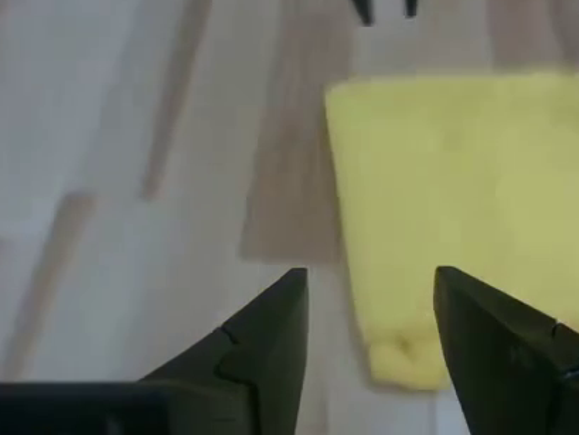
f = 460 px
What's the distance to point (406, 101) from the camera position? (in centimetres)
The estimated depth of point (406, 101) from the camera is 24.1 centimetres.
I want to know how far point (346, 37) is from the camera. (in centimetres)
Along the camera's viewing axis, point (346, 37) is 26.2 centimetres out.
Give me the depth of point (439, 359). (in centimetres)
Along the camera's viewing axis, point (439, 359) is 18.7 centimetres out.
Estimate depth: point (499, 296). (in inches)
From the lens, point (499, 296) is about 3.3 inches away.
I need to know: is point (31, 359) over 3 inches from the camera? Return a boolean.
true
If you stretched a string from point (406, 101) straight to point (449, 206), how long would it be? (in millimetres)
The Euclidean distance from point (406, 101) to point (449, 206) measures 64 millimetres.
